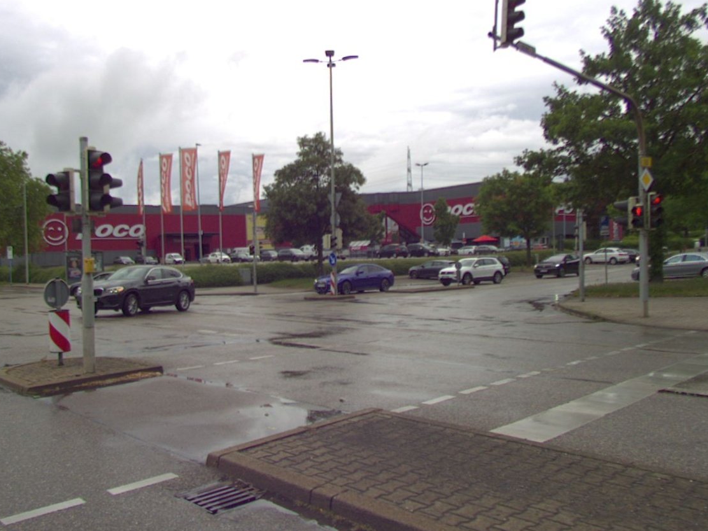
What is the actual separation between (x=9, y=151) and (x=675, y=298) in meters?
61.1

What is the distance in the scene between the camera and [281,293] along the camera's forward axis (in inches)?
1433

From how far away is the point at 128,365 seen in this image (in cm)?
871

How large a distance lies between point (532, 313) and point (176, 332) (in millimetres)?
9993

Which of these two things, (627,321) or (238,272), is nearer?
(627,321)

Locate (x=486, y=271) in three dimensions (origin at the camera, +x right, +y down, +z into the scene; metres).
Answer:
(7.74, 0.35, 38.91)

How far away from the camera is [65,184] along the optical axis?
8.25 metres

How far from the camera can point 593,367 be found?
351 inches

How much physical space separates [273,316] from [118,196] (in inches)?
418

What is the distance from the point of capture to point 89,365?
8372 millimetres

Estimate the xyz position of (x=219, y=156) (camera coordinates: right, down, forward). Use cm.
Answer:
(-946, -735, 4366)

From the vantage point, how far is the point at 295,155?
42103 mm

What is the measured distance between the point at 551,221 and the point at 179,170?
32323mm

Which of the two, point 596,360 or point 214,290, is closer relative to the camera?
point 596,360

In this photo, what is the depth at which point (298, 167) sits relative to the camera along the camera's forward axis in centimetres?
4040

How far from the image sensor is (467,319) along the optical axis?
17051 mm

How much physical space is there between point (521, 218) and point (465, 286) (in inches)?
1069

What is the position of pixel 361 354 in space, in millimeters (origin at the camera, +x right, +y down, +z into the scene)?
(107, 1380, 10131)

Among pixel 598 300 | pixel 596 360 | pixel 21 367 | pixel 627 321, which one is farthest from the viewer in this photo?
pixel 598 300

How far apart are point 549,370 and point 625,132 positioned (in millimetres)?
16798

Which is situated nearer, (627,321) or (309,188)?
(627,321)

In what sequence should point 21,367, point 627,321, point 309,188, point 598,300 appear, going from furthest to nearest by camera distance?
point 309,188 > point 598,300 > point 627,321 > point 21,367

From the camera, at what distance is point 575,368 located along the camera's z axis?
28.7 ft
